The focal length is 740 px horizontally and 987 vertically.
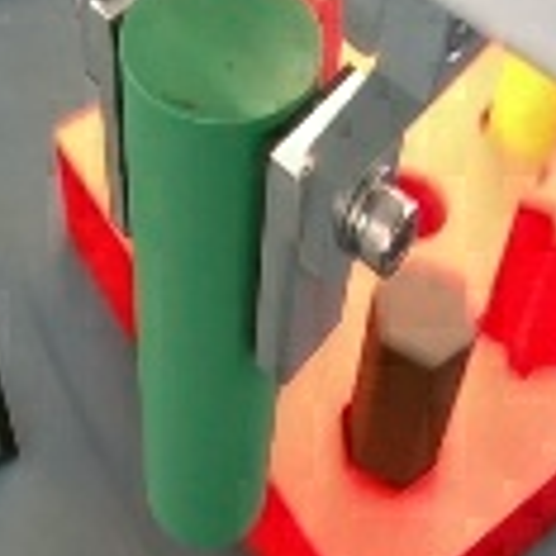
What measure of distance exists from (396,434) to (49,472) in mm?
151

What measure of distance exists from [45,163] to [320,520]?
0.25 m

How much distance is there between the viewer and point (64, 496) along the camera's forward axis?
0.30 m

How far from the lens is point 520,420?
27.7 cm

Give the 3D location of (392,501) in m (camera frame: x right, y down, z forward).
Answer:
(0.038, 0.057, 0.253)

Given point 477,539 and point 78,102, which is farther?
point 78,102

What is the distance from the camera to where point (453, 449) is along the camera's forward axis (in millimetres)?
267

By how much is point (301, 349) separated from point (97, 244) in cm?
22.1

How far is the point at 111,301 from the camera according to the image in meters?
0.35

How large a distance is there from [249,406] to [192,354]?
0.02 meters

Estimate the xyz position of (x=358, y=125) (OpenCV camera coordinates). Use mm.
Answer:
(12, -17, 116)

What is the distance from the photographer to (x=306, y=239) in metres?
0.12

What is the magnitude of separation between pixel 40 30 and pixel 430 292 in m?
0.34

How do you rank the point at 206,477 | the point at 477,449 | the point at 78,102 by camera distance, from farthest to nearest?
the point at 78,102 > the point at 477,449 > the point at 206,477

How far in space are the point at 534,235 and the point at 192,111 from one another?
7.11 inches

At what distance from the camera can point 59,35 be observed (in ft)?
1.58

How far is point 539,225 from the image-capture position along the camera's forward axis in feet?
0.87

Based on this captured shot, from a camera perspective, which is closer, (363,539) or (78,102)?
(363,539)

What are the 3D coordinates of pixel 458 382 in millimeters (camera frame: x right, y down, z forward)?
(55, 25, 237)

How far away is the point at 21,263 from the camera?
0.37 meters

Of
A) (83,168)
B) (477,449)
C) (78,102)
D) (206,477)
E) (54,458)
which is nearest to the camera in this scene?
(206,477)

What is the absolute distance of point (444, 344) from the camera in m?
0.23

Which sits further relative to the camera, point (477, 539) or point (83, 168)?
point (83, 168)
